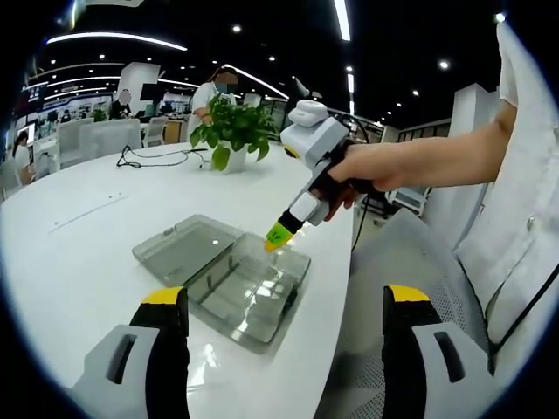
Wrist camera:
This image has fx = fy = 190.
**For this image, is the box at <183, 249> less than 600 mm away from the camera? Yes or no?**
Yes.

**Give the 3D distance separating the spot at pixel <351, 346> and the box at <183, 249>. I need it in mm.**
290 mm.

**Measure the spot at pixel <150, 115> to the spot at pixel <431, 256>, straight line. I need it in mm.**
4147 mm.

